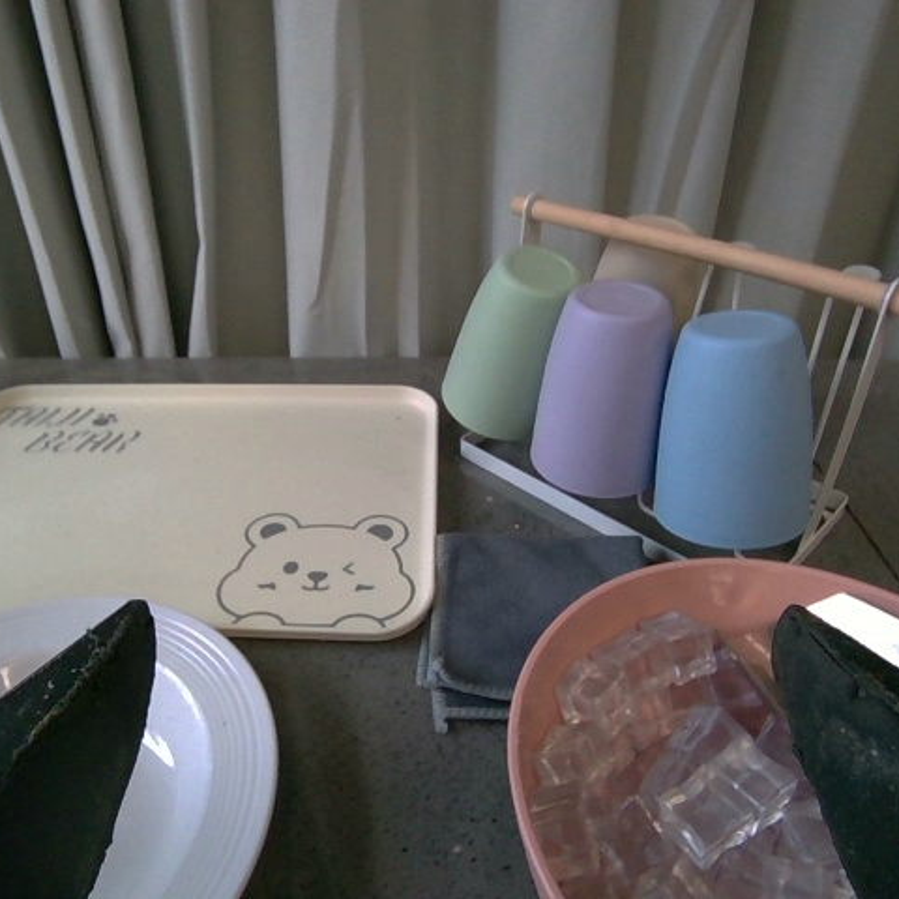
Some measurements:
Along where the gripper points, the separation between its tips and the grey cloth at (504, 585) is 10.0 in.
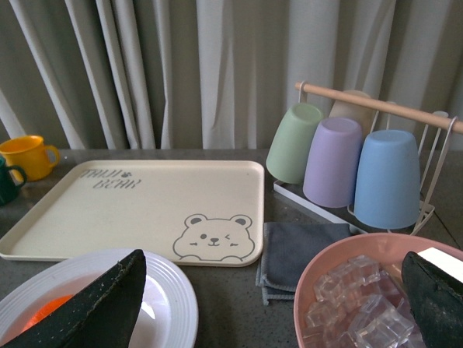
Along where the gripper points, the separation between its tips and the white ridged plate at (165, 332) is 4.8 in.
